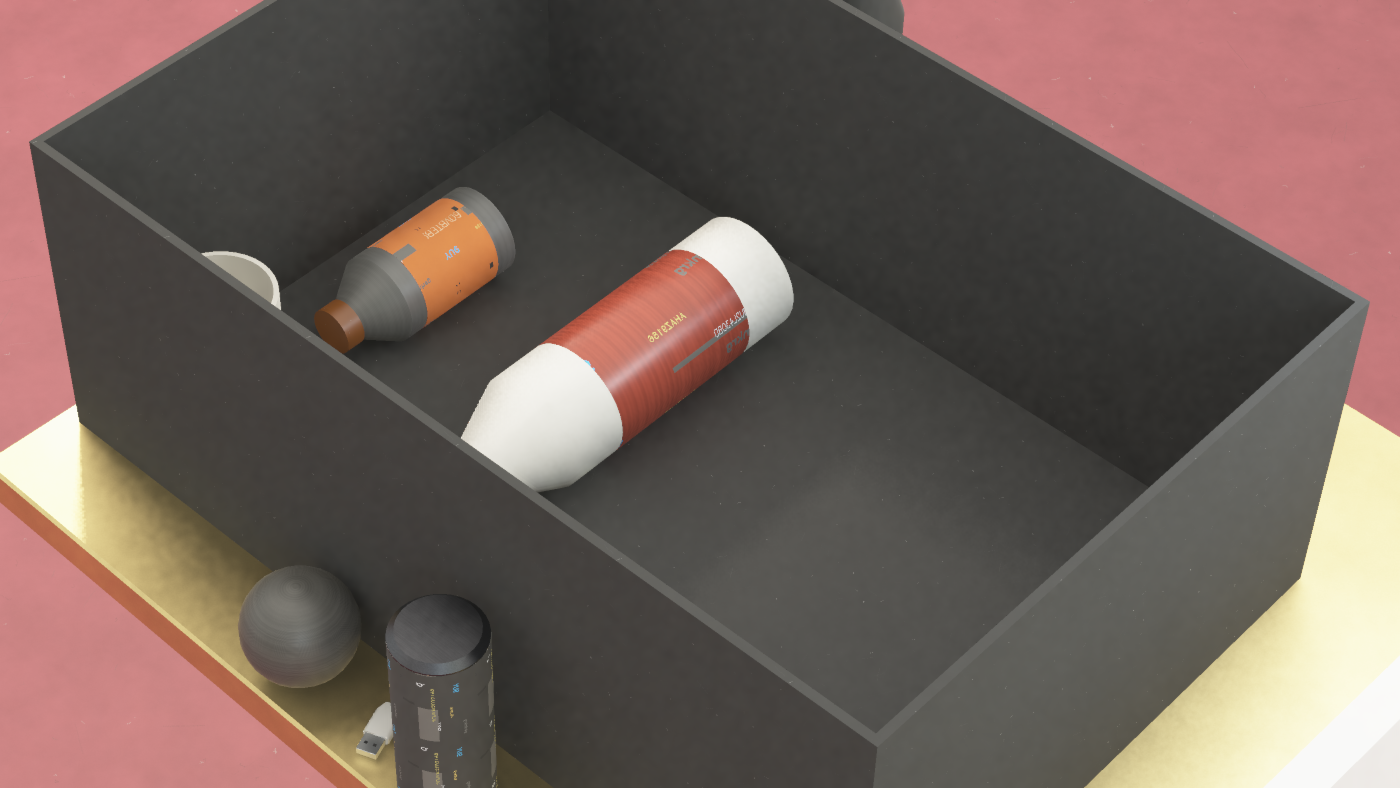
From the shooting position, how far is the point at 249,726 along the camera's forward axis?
7.995 feet

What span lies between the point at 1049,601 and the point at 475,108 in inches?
25.53

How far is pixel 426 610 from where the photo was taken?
1.533 m

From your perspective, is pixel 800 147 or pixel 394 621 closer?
pixel 394 621

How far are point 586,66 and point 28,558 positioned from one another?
855mm

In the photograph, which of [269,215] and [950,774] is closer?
[950,774]

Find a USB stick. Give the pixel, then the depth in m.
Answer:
(376,732), 1.637 m

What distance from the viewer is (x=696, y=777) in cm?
150.6

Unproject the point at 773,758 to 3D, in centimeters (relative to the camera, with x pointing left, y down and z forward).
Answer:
(-3.5, 17.3, 144.2)

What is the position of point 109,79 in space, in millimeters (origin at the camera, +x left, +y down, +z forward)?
(582, -310, 2992)

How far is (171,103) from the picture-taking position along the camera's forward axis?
171.1 centimetres

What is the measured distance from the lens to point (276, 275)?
186.9cm

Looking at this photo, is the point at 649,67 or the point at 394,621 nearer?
the point at 394,621

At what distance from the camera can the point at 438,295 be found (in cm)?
182.9

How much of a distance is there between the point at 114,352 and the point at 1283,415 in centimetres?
65.0

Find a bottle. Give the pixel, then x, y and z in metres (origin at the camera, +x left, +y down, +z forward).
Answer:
(632, 356), at (0.039, -0.022, 1.749)

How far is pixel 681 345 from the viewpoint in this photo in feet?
5.802

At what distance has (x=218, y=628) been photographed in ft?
5.560

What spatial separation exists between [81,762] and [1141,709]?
1067mm
